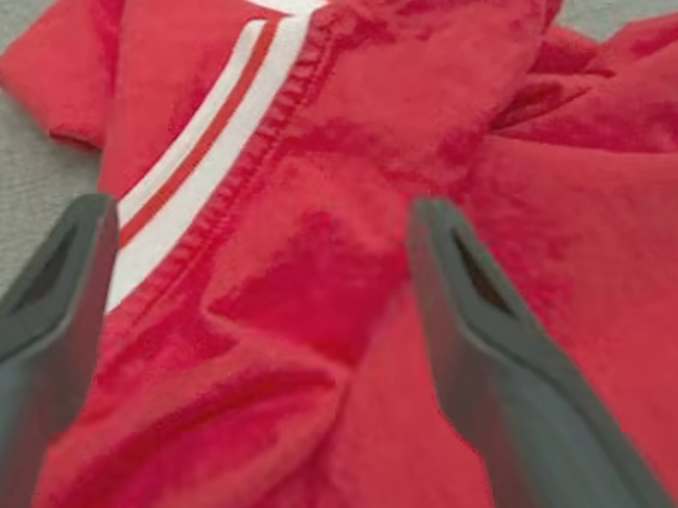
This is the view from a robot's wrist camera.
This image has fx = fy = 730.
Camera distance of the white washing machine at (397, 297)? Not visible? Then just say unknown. unknown
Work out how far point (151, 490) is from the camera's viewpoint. around 146 mm
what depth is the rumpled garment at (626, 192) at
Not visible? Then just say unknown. around 189 mm
